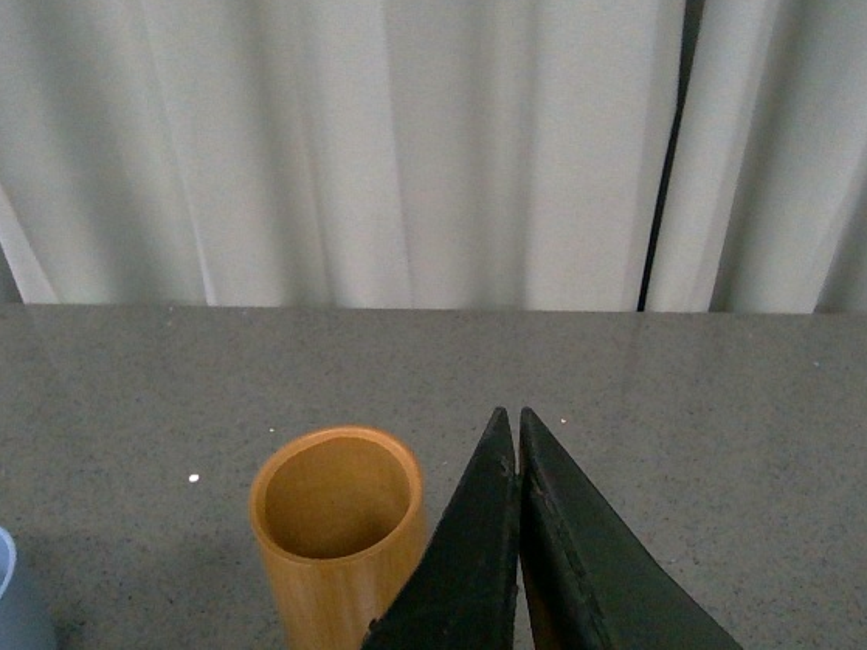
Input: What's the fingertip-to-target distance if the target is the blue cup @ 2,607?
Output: Approx. 271 millimetres
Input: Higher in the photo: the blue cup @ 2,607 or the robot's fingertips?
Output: The robot's fingertips
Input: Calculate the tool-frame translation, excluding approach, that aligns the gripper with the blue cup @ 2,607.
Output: Left by 193 millimetres; down by 174 millimetres
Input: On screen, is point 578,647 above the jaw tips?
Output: No
